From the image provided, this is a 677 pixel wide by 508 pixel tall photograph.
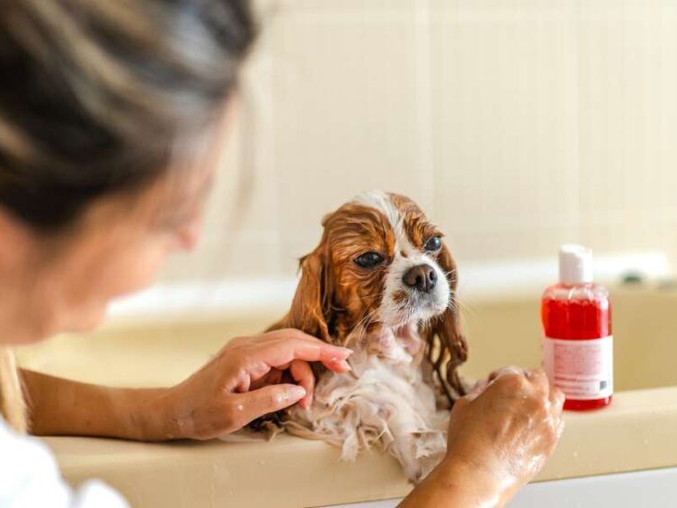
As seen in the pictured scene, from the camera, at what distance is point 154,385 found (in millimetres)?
1375

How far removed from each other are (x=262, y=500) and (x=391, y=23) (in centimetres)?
95

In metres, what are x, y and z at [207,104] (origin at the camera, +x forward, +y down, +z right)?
(0.55, -0.08, -0.07)

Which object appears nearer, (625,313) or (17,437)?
(17,437)

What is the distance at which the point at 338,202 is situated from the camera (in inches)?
63.0

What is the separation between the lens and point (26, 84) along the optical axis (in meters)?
0.49

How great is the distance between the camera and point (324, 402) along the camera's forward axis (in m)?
0.85

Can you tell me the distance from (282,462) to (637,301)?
0.88 metres

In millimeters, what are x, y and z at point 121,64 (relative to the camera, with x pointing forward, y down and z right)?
(503, -99, -113)

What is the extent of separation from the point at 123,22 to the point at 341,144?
3.59 feet

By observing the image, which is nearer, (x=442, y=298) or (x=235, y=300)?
(x=442, y=298)

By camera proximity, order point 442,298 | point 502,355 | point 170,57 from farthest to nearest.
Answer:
point 502,355, point 442,298, point 170,57

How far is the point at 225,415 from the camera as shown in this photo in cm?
81

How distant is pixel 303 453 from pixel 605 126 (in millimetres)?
1070

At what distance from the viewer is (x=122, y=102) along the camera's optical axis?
506 mm

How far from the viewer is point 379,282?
0.83 m

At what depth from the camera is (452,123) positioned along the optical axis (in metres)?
1.64

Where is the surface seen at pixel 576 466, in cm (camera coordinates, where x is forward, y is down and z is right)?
(89, 19, 21)

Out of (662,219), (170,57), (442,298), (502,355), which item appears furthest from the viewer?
(662,219)

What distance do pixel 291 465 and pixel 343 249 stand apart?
19cm

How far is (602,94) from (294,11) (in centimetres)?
56

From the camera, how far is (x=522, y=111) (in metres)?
1.66

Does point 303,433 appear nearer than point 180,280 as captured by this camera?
Yes
